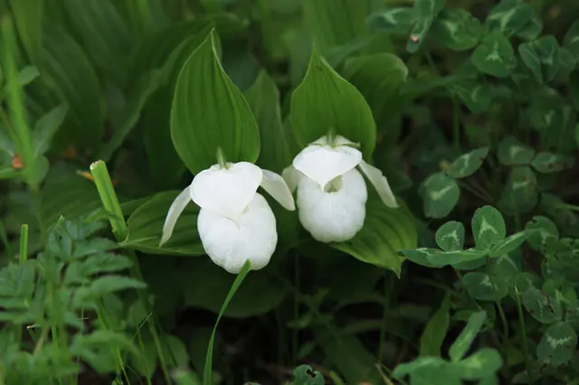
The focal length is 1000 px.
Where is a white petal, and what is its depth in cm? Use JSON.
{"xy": [240, 236], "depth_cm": 62.7}
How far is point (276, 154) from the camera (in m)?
0.71
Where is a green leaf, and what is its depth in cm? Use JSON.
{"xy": [211, 113], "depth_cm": 67.6}
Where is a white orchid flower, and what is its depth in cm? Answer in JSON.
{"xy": [233, 213], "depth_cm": 61.8}
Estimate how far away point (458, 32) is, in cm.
74.0
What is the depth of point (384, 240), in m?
0.69
